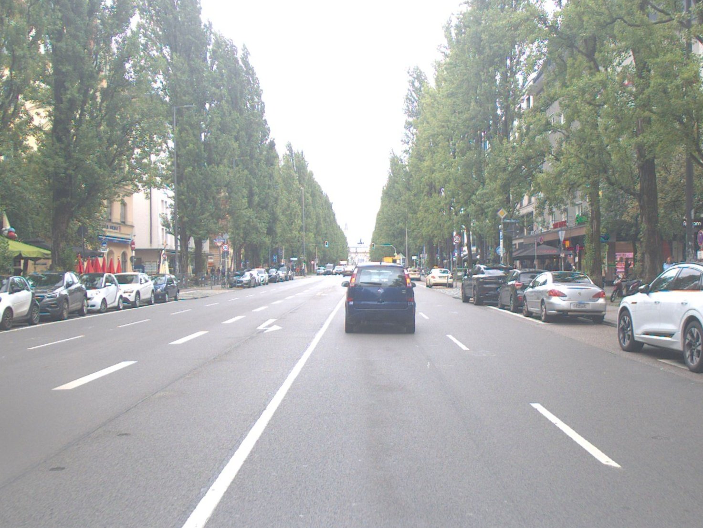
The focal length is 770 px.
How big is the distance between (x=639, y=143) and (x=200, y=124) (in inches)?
1821

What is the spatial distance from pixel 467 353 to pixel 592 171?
723 inches

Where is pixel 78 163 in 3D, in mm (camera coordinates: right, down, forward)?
(-13863, -4869, 39693)

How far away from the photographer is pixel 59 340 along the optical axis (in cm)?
1826

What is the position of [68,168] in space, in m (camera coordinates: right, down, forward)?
(-14.37, -4.61, 39.86)

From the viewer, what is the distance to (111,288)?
31895mm

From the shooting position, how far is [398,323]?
59.5ft

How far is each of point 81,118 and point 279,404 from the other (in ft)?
118

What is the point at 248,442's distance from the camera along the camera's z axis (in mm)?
6738

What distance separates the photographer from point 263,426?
24.5 ft

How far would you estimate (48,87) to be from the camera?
41725 mm

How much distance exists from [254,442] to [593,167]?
83.8 ft

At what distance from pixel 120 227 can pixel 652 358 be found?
221 feet

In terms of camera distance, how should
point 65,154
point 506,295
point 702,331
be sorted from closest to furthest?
point 702,331, point 506,295, point 65,154

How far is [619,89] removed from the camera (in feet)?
69.7

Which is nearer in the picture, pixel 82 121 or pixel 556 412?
pixel 556 412

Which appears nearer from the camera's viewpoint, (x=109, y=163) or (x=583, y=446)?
(x=583, y=446)

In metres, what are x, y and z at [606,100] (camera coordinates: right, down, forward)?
(7.51, -4.58, 22.40)

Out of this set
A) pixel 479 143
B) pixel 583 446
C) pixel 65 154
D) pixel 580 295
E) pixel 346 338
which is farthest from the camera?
pixel 479 143

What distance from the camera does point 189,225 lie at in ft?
221

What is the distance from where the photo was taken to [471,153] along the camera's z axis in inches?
2292

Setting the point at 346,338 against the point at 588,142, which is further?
the point at 588,142

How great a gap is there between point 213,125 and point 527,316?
164 ft
